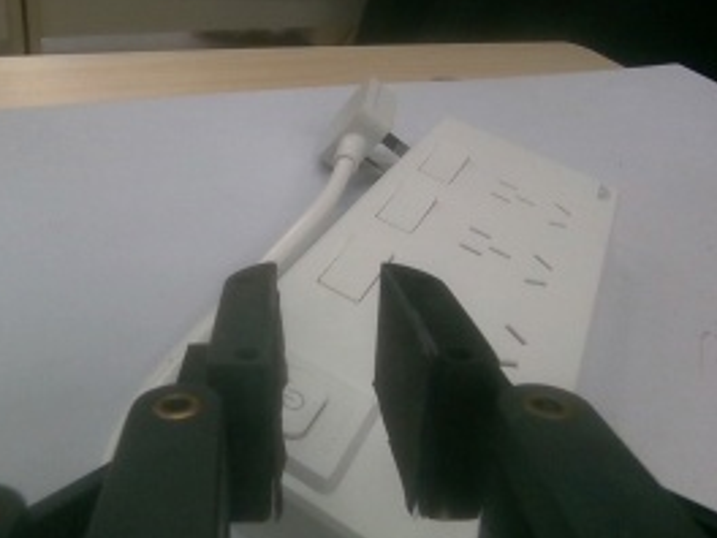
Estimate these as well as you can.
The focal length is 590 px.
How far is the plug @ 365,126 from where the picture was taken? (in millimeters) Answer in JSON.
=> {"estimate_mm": 252}
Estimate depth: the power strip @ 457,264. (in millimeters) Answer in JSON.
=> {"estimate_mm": 199}
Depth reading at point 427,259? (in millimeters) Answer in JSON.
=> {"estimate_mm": 196}
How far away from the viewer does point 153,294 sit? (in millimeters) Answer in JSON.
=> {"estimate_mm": 180}
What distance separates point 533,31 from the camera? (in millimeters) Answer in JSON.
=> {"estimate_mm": 1080}
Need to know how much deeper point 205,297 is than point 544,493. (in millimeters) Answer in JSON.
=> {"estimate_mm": 124}
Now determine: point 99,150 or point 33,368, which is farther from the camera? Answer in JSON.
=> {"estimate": "point 99,150"}
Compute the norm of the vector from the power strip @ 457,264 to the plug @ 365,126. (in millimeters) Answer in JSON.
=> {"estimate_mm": 85}
